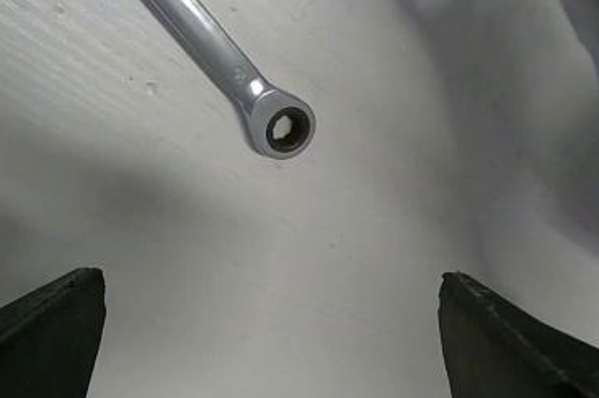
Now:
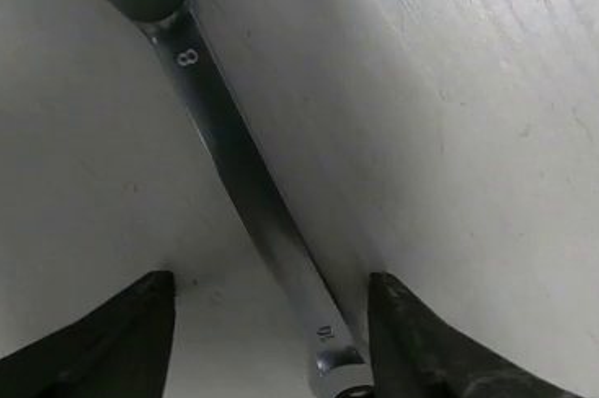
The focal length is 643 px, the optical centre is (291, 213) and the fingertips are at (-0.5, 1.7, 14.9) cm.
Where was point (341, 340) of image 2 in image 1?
[250, 75]
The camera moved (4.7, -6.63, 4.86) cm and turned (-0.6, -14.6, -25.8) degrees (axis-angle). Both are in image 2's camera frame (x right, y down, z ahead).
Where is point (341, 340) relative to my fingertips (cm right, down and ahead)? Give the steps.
Same point in image 1: (250, 75)
Lens distortion: small
With the camera's turn undone = (250, 75) rotated by (0.6, 14.6, 25.8) degrees = (478, 97)
Disparity in y = 97 − 340 = -243 px
Pixels from centre = 97 − 213 = -116 px
Depth = (focal length × move down − pixels from centre × move ahead) ÷ disparity = (643 × (-6.63) − (-116) × 4.86) ÷ (-243) = (-4263.09 − (-563.76)) ÷ (-243) = -3699.33 ÷ (-243) = 15.2 cm
Right of the camera = (x − centre x) × depth ÷ focal length = (341 − 291) × 15.2 ÷ 643 = 1.2 cm
Down from the camera = (y − centre y) × depth ÷ focal length = (340 − 213) × 15.2 ÷ 643 = 3.0 cm
From the fingertips = (right, down, depth) − fingertips = (1.2, 3.0, 15.2) − (-0.5, 1.7, 14.9) = (1.7, 1.3, 0.3) cm
Between the fingers? maybe
